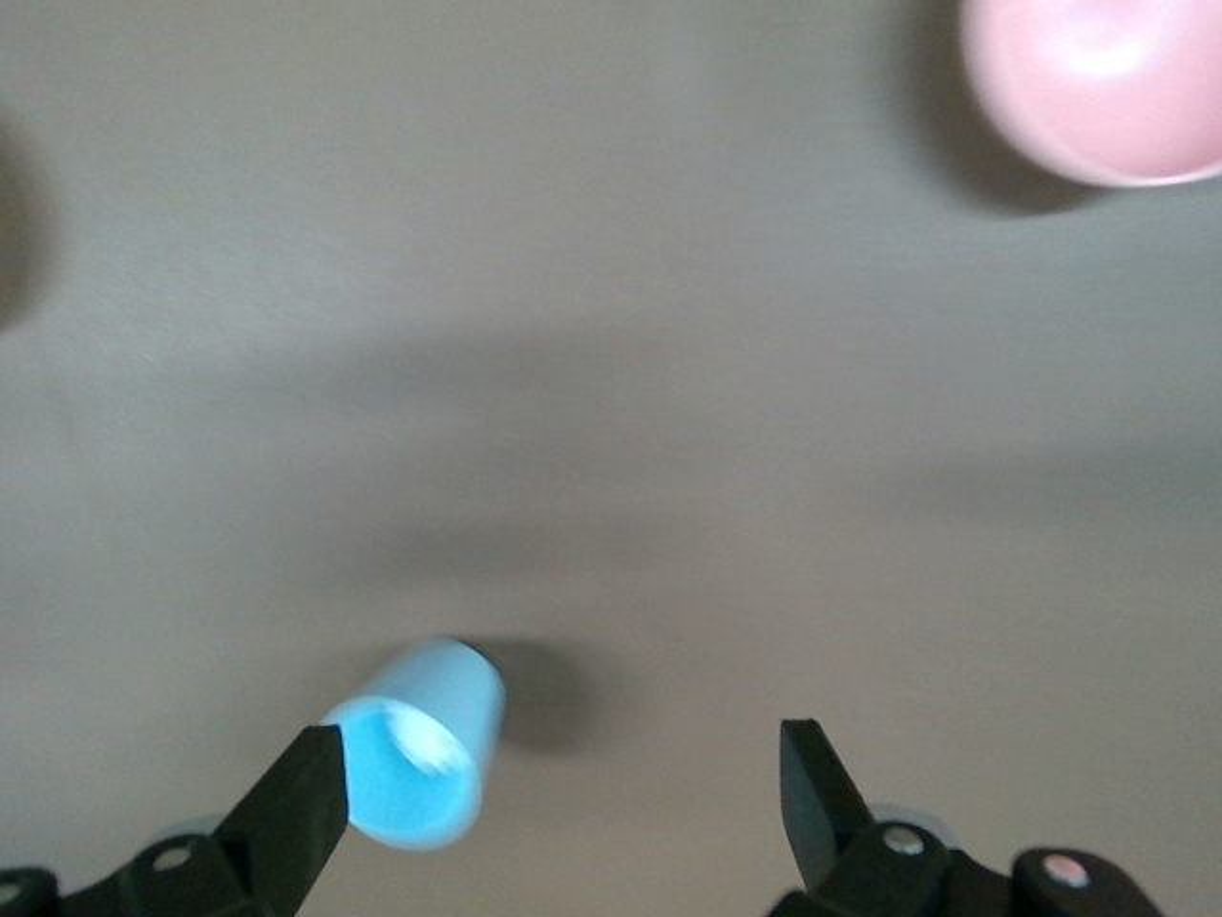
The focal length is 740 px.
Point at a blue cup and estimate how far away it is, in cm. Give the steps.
Position in the image: (434, 725)
Endpoints: (382, 842), (431, 641)
Size in the image = sqrt((431 - 382)^2 + (842 - 641)^2) = 207 px
Actual size ≈ 10.3 cm
Distance from the camera = focal length * actual size / size in the image = 740 * 10.3 / 207 = 36.8 cm
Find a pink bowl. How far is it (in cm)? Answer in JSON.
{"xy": [1100, 86], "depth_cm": 30.9}
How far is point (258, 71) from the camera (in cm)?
35.7
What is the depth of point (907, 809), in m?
0.418
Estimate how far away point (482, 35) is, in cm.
34.3
